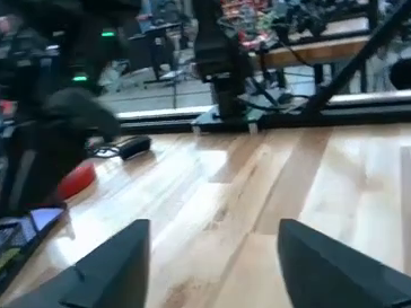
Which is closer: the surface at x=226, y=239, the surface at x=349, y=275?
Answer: The surface at x=349, y=275 is closest.
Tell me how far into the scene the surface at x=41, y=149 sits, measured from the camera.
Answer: Maybe 302mm.
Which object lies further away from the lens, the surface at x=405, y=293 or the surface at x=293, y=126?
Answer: The surface at x=293, y=126, I'd say.
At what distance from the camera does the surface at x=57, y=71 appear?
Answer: I'd estimate 297mm.
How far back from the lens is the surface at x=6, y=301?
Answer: Its depth is about 317mm.
